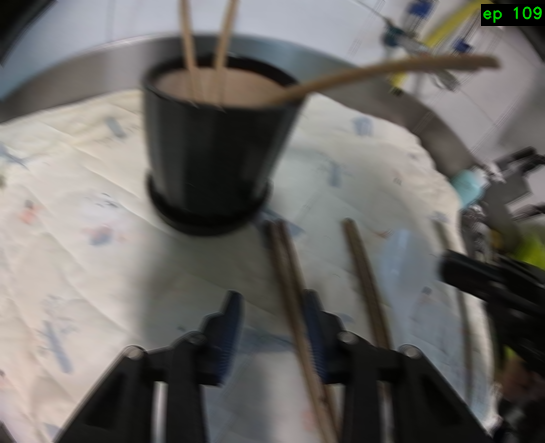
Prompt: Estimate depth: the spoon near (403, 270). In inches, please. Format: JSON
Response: {"result_in": 8.4}

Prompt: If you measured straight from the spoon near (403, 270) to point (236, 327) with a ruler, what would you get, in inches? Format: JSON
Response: {"result_in": 8.0}

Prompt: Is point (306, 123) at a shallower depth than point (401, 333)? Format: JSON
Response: {"result": false}

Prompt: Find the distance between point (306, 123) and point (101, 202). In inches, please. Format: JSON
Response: {"result_in": 10.6}

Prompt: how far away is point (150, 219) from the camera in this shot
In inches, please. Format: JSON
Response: {"result_in": 6.3}

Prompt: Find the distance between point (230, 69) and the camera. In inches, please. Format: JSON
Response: {"result_in": 5.6}

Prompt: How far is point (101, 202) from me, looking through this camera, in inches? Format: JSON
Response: {"result_in": 5.9}

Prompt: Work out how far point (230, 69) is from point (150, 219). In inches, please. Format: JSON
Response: {"result_in": 5.5}

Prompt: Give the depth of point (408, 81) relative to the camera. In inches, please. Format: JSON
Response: {"result_in": 12.5}

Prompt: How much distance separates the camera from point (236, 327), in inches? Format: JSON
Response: {"result_in": 3.9}

